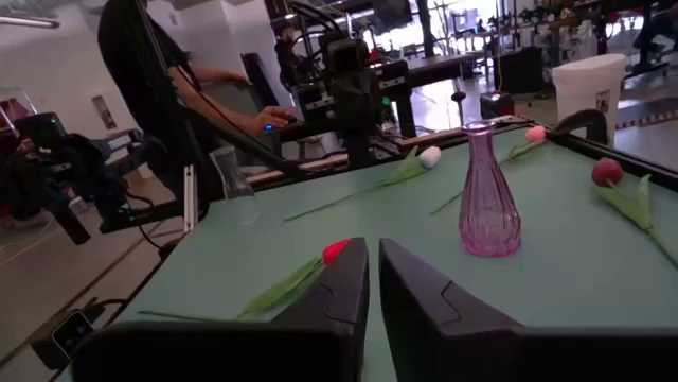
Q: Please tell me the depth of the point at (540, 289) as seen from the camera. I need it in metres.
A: Roughly 0.321 metres
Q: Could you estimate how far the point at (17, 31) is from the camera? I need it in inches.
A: Roughly 161.9 inches
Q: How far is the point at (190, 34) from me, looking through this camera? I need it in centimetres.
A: Roughly 491.8 centimetres
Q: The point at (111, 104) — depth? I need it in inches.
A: Roughly 185.5 inches
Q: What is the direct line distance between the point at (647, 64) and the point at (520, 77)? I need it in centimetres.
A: Roughly 126.0 centimetres
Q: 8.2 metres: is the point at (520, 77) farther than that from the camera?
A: No
